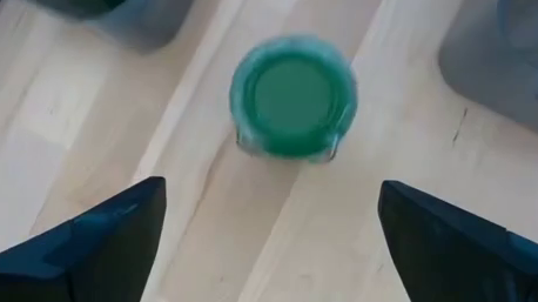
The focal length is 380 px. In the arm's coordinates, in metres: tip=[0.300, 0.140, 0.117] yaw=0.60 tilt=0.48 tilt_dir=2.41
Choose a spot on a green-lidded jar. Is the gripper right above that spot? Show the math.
Green-lidded jar: at (293, 96)
Spot straight below the gripper: (279, 185)
Error right in the image ≈ 0.007 m
Error up in the image ≈ 0.033 m
Image right, in the arm's axes = (cos(yaw), sin(yaw)) = (cos(0.60), sin(0.60)) = (0.825, 0.565)
Image up, in the arm's axes = (-sin(yaw), cos(yaw)) = (-0.565, 0.825)
Move = error right · image right + error up · image up = 0.007 · (0.825, 0.565) + 0.033 · (-0.565, 0.825) = (-0.013, 0.031) m
Goal = tip + move = (0.300, 0.140) + (-0.013, 0.031) = (0.287, 0.171) m
Length of the move = √((-0.013)² + 0.031²) = 0.034 m
Lined up (within 0.02 m)? 0.034 ≥ 0.02, so no
